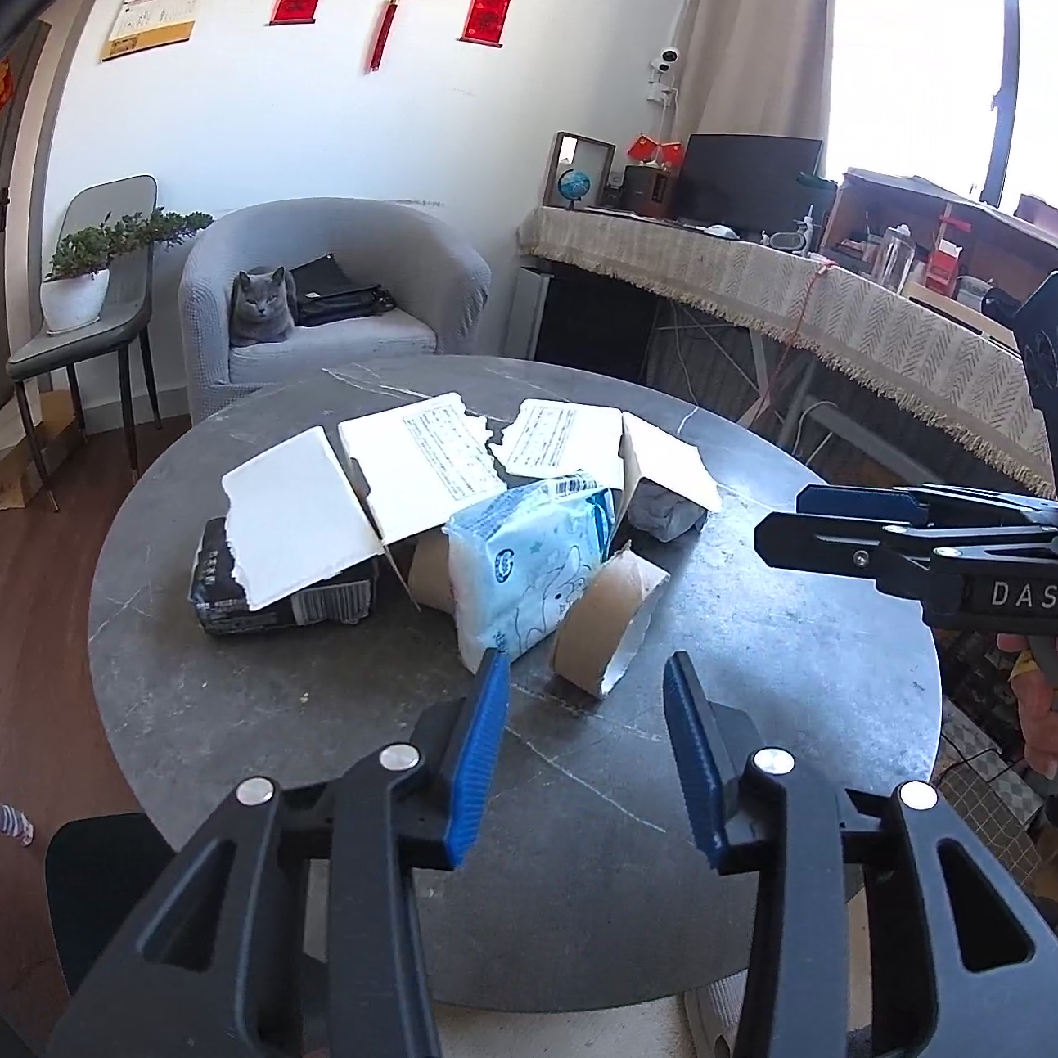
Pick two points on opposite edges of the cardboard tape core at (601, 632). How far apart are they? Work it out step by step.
Physical span ≈ 4.8 cm
Edges: (571, 684), (645, 559)
Apparent span = √((645 - 571)² + (684 - 559)²) = 145 px
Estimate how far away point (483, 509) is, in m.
0.15
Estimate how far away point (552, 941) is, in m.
0.10
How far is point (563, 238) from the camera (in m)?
1.40
